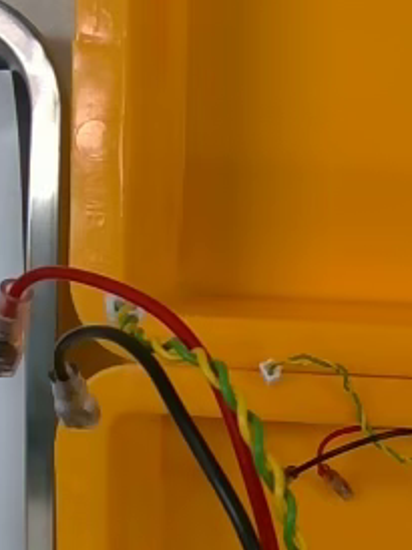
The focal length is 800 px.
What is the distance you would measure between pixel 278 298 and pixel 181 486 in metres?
0.08

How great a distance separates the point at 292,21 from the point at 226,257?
0.09 m

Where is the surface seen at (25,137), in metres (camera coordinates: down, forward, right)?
(-0.048, 0.305, -0.064)

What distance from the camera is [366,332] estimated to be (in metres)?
0.23

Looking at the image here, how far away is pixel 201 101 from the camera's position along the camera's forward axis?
12.00 inches

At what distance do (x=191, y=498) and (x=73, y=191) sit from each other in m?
0.13

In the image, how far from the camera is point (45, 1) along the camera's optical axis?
1.045 ft

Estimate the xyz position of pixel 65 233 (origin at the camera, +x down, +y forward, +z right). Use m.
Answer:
(-0.013, 0.293, -0.049)

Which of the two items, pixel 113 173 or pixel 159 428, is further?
pixel 159 428

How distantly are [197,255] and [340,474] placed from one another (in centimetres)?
9.9

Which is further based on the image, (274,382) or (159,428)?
(159,428)

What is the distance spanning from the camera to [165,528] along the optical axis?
308mm

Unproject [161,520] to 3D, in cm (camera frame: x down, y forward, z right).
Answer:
(9.7, 30.8, -1.8)

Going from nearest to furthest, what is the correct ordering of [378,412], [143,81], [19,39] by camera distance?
1. [378,412]
2. [143,81]
3. [19,39]

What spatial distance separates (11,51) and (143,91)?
0.200ft

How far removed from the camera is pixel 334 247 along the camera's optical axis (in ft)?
0.97

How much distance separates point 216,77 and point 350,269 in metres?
0.09

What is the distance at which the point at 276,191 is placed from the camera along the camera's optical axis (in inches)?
11.84

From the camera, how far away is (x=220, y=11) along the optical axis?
0.996 ft

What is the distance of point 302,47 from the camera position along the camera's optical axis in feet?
0.98

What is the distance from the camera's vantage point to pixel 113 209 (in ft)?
0.80

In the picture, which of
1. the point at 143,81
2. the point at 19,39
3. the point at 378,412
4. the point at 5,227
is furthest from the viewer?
the point at 5,227
